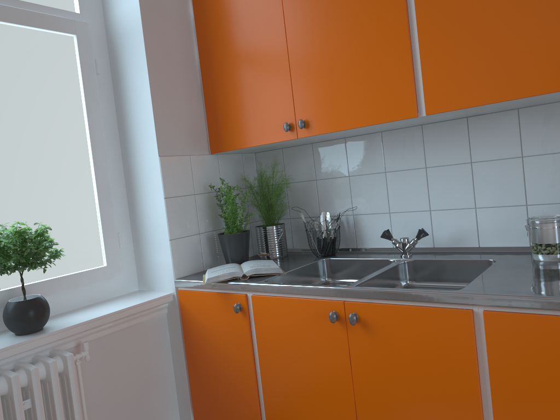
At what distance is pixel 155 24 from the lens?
85.3 inches

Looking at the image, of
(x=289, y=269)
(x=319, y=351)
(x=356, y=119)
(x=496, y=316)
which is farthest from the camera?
(x=289, y=269)

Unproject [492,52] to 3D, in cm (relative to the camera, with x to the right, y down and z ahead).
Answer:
(73, -49, 155)

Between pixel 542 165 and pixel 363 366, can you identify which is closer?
pixel 363 366

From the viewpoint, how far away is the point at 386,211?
2221mm

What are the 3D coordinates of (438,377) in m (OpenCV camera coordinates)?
(0.52, 0.52, 1.46)

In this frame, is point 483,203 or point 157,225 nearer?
point 483,203

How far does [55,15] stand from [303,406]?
190 cm

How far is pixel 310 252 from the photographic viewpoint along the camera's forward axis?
246 cm

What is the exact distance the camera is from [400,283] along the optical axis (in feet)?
6.45

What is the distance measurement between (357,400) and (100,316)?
1007 mm

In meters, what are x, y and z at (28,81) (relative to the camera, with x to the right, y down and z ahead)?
(-0.96, -0.50, 1.96)

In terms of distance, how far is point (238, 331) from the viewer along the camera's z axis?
195 cm

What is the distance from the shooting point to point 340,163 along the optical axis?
234 cm

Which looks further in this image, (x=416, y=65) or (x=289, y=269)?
(x=289, y=269)

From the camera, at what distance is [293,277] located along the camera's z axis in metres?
2.06

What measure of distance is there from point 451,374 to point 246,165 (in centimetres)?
151

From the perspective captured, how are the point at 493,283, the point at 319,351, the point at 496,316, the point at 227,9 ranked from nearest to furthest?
the point at 496,316, the point at 493,283, the point at 319,351, the point at 227,9

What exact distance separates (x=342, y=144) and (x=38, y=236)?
4.53 ft

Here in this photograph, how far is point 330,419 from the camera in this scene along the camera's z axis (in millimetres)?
1717

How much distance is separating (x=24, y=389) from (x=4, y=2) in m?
1.47

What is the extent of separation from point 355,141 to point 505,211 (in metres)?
0.71

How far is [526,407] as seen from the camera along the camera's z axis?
1312mm
